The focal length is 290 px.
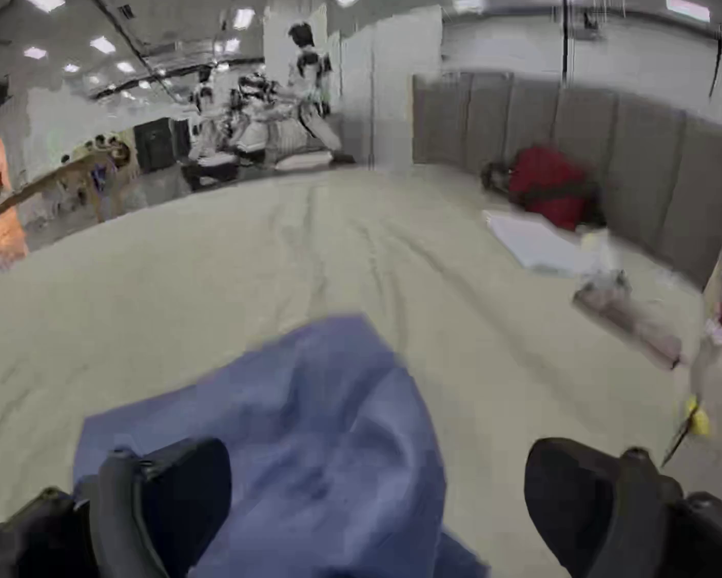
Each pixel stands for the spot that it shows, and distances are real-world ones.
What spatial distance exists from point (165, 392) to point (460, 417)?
0.236 m

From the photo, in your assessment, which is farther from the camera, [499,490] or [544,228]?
[544,228]

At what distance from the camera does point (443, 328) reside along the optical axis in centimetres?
27.6

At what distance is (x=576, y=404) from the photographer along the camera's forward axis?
7.59 inches

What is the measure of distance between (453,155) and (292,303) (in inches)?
33.31

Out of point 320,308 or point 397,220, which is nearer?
point 320,308

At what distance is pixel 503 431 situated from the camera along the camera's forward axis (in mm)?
181

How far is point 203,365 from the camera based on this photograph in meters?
0.226

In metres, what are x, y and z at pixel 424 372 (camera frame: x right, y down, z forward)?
(0.052, 0.069, 0.230)

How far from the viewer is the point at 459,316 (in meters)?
0.291

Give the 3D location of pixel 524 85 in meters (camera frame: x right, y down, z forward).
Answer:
(0.429, -0.560, 0.581)

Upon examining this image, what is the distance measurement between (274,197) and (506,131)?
661mm

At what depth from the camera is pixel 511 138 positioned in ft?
2.215

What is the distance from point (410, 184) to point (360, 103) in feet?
9.685

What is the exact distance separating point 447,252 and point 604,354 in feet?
0.852

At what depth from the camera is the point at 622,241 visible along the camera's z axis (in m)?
0.475

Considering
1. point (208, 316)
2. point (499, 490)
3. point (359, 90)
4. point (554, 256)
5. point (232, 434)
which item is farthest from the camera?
point (359, 90)

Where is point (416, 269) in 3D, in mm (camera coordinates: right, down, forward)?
(72, -26, 374)

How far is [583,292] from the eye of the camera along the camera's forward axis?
335mm

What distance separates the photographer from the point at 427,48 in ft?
6.666

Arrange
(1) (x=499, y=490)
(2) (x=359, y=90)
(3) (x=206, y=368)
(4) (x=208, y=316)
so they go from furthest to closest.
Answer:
1. (2) (x=359, y=90)
2. (4) (x=208, y=316)
3. (3) (x=206, y=368)
4. (1) (x=499, y=490)

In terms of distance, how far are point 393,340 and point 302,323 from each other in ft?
0.293
